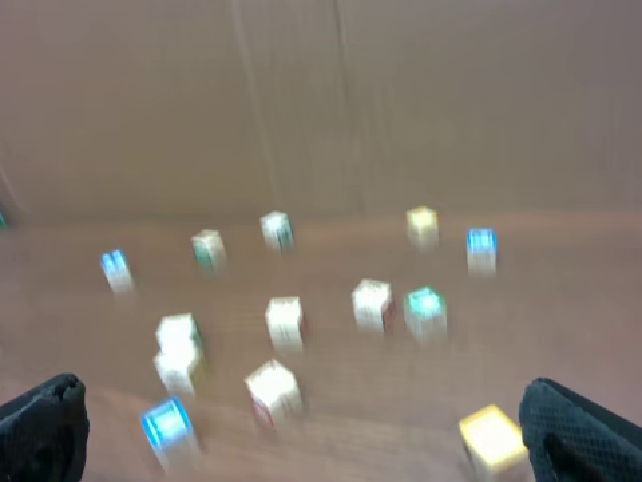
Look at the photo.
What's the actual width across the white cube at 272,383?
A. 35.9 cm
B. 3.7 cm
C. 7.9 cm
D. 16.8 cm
B.
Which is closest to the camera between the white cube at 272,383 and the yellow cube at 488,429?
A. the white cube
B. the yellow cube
B.
